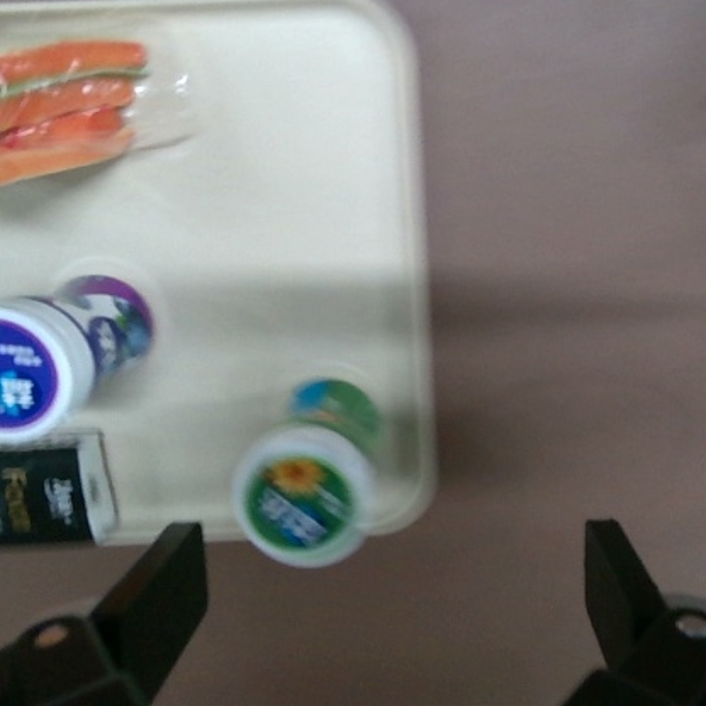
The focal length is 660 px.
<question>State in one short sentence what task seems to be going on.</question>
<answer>The gripper seems to be about to pick up or place an item at the tray.</answer>
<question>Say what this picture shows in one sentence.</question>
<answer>A robot's gripper is held above a pale tray on a brownish surface, with a few small packaged items on the tray.</answer>
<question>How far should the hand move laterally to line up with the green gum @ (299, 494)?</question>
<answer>1.8 in to the left, approximately.</answer>
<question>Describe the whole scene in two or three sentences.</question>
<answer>A cream-coloured tray with rounded corners sits on a plain brownish surface, holding a clear-wrapped pack of orange sticks, a purple container with a white lid, a green container with a white lid, and a dark package. Two black gripper fingers reach in from the bottom left and bottom right, with nothing between them. The image is slightly blurry, and the right side of the surface is empty.</answer>
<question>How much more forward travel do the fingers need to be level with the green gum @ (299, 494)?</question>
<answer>That'd be 3.8 in.</answer>
